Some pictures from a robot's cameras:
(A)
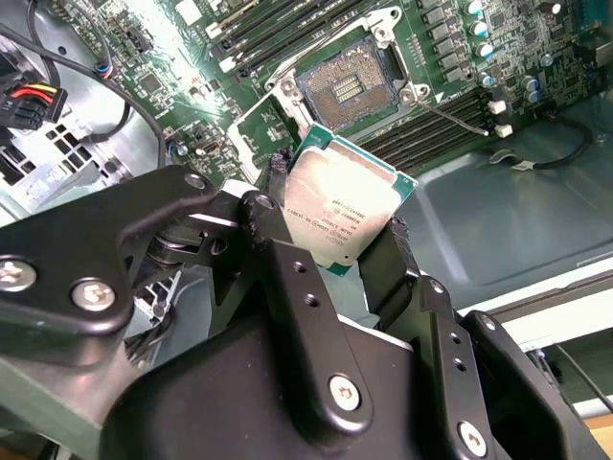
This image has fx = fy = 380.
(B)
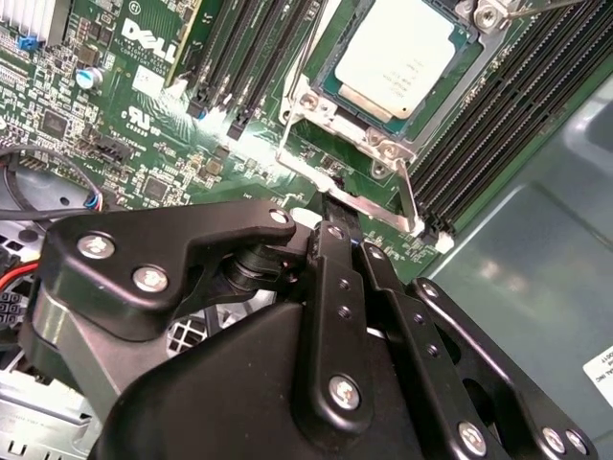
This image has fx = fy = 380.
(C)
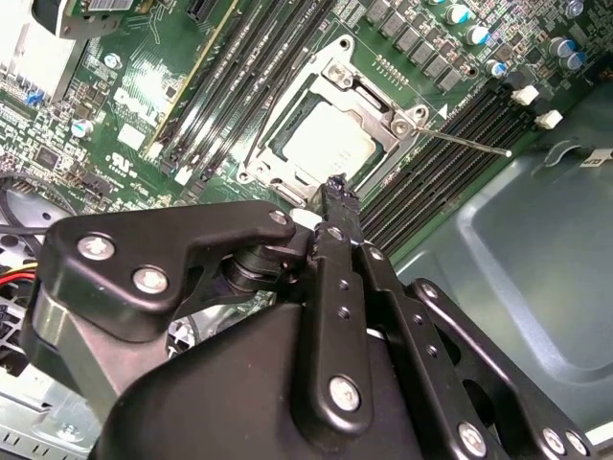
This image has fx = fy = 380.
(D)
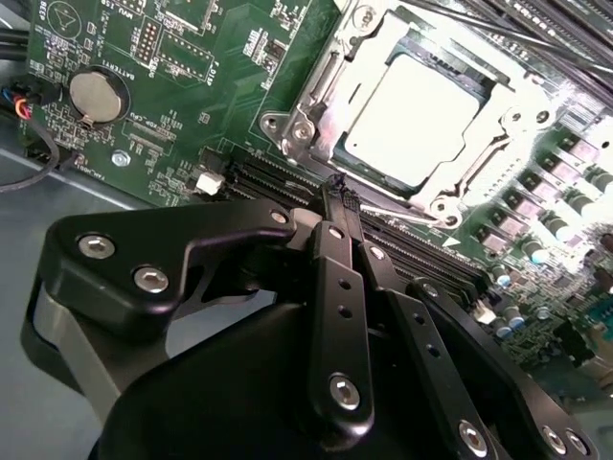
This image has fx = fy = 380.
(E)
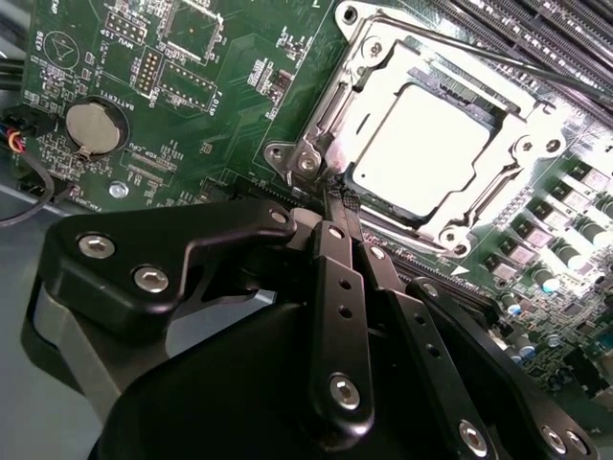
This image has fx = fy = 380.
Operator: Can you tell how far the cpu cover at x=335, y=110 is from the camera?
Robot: Along the camera's viewing axis, the cpu cover at x=335, y=110 is 13.8 centimeters out.
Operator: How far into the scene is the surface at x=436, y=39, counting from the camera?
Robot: The depth of the surface at x=436, y=39 is 11.9 centimeters.
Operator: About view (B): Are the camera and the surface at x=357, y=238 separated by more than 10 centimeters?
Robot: Yes
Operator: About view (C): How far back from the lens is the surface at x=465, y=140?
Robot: The depth of the surface at x=465, y=140 is 21.2 centimeters.
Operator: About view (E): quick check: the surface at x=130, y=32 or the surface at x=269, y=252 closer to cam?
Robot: Between the surface at x=130, y=32 and the surface at x=269, y=252, the one more in the foreground is the surface at x=269, y=252.
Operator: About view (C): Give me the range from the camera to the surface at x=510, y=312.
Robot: Relative to the camera, the surface at x=510, y=312 sits at a depth of 17.0 centimeters.
